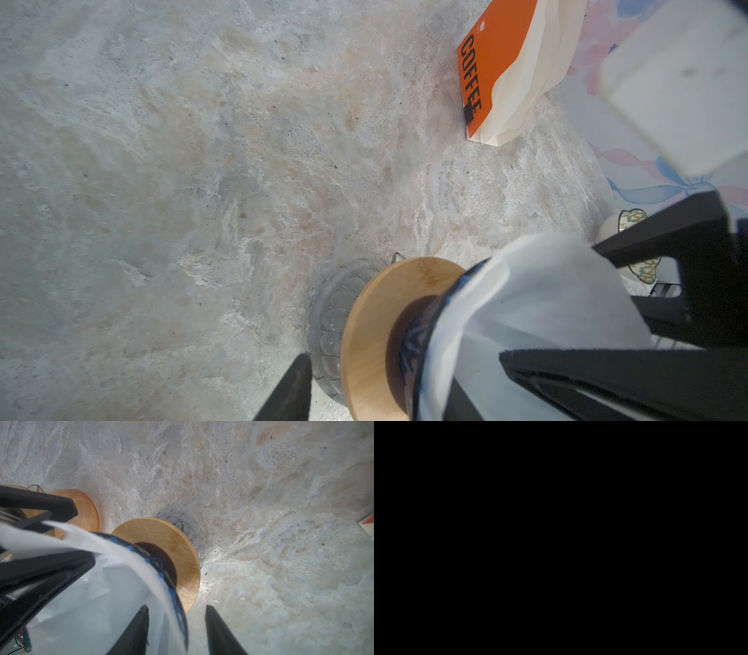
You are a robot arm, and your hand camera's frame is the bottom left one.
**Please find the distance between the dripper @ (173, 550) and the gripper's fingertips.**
approx 1.8 inches

